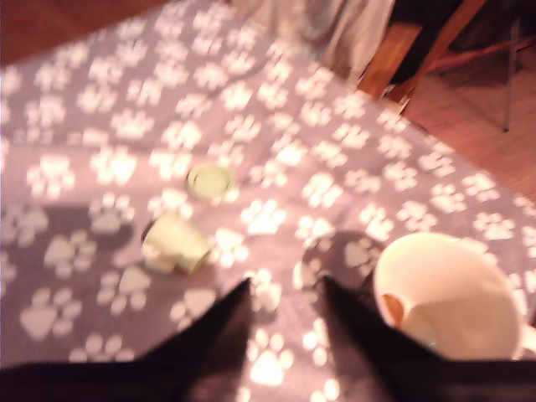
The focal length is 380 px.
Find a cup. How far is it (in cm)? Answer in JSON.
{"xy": [173, 243], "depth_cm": 24.9}
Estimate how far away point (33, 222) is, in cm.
26.6
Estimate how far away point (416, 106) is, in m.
1.722
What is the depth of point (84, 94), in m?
0.347
